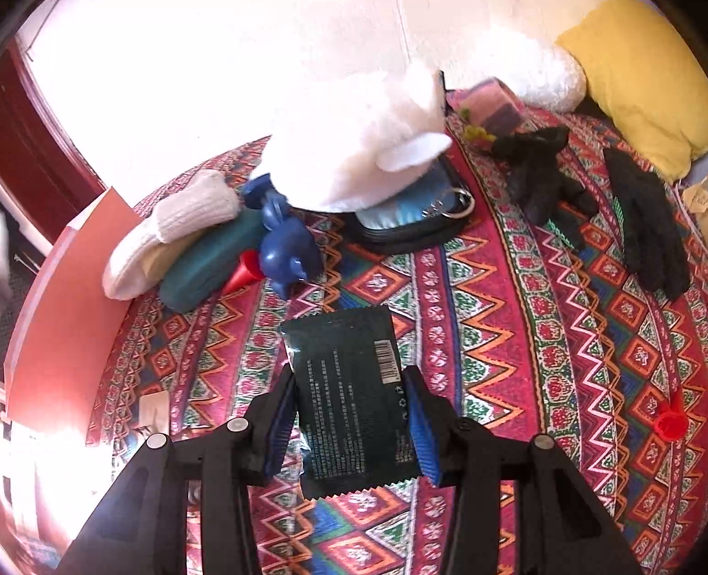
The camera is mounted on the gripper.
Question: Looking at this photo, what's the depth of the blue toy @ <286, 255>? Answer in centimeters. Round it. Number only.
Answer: 21

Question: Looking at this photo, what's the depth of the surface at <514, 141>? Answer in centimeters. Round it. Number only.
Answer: 19

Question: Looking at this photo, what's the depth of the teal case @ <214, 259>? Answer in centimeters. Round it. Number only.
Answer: 24

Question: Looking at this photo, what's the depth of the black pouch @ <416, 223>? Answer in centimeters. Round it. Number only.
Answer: 21

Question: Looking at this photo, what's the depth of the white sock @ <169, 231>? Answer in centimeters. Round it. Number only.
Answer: 21

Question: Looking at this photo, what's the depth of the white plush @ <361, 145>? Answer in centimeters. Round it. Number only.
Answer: 16

